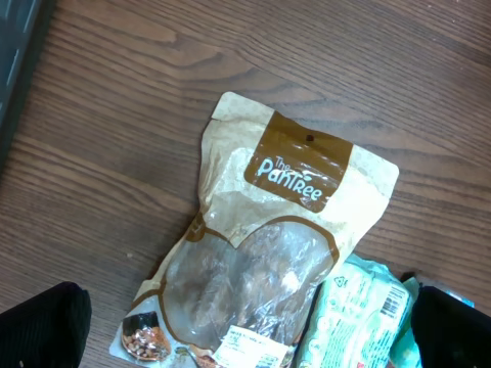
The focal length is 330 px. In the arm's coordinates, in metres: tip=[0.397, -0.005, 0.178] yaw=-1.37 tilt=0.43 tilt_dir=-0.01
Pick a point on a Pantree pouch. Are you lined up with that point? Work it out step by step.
Pantree pouch: pixel (297, 188)
Spot straight below the gripper: (225, 223)
Offset right in the picture ≈ 0.054 m
Offset up in the picture ≈ 0.025 m
Picture right, in the arm's axes = (cos(yaw), sin(yaw)) = (cos(-1.37), sin(-1.37)) = (0.199, -0.980)
Picture up, in the arm's axes = (-sin(yaw), cos(yaw)) = (0.980, 0.199)
Move = offset right × picture right + offset up × picture up = 0.054 × (0.199, -0.980) + 0.025 × (0.980, 0.199) = (0.035, -0.048) m
Goal = tip + move = (0.397, -0.005) + (0.035, -0.048) = (0.432, -0.053) m
Length of the move = √(0.035² + (-0.048)²) = 0.059 m
Lined up (within 0.02 m)? 0.059 ≥ 0.02, so no
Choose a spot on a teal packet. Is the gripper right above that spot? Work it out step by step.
Teal packet: pixel (362, 303)
Spot straight below the gripper: (225, 223)
Offset right in the picture ≈ 0.113 m
Offset up in the picture ≈ -0.069 m
Picture right, in the arm's axes = (cos(yaw), sin(yaw)) = (cos(-1.37), sin(-1.37)) = (0.199, -0.980)
Picture up, in the arm's axes = (-sin(yaw), cos(yaw)) = (0.980, 0.199)
Move = offset right × picture right + offset up × picture up = 0.113 × (0.199, -0.980) + (-0.069) × (0.980, 0.199) = (-0.045, -0.124) m
Goal = tip + move = (0.397, -0.005) + (-0.045, -0.124) = (0.352, -0.129) m
Length of the move = √((-0.045)² + (-0.124)²) = 0.132 m
Lined up (within 0.02 m)? 0.132 ≥ 0.02, so no
